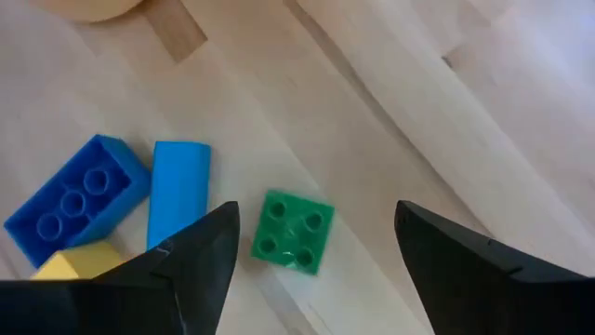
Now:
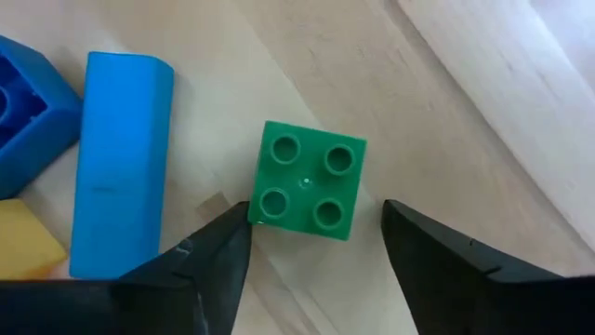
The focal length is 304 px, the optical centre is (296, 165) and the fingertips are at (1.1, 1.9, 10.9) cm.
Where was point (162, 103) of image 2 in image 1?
[203, 172]
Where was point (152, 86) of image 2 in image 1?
[196, 163]
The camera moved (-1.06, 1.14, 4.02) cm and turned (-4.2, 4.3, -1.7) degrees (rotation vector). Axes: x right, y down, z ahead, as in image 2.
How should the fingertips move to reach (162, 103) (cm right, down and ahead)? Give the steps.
Same point in image 1: (203, 172)
Lens distortion: small
Without the rotation = (203, 172) rotated by (4.2, -4.3, 1.7) degrees = (177, 146)
Disparity in y = 146 - 103 = 43 px
Pixels from centre = 146 - 165 = -19 px
Depth = (focal length · move down - pixels from centre · move ahead) / disparity = (304 · 1.14 - (-19) · 4.02) / 43 = (346.56 - (-76.38)) / 43 = 422.94 / 43 = 9.8 cm
Right of the camera = (x - centre x) · depth / focal length = (162 - 296) · 9.8 / 304 = -4.3 cm
Down from the camera = (y - centre y) · depth / focal length = (103 - 165) · 9.8 / 304 = -2.0 cm
Offset = (right, down, depth) - fingertips = (-4.3, -2.0, 9.8) - (1.1, 1.9, 10.9) = (-5.4, -3.9, -1.1) cm
Between the fingers? no
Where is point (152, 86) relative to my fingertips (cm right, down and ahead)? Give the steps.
Same point in image 1: (196, 163)
Lens distortion: small
Without the rotation = (196, 163) rotated by (4.2, -4.3, 1.7) degrees = (170, 137)
Disparity in y = 137 - 86 = 51 px
Pixels from centre = 137 - 165 = -28 px
Depth = (focal length · move down - pixels from centre · move ahead) / disparity = (304 · 1.14 - (-28) · 4.02) / 51 = (346.56 - (-112.56)) / 51 = 459.12 / 51 = 9.0 cm
Right of the camera = (x - centre x) · depth / focal length = (152 - 296) · 9.0 / 304 = -4.3 cm
Down from the camera = (y - centre y) · depth / focal length = (86 - 165) · 9.0 / 304 = -2.3 cm
Offset = (right, down, depth) - fingertips = (-4.3, -2.3, 9.0) - (1.1, 1.9, 10.9) = (-5.4, -4.2, -1.9) cm
Between the fingers? no
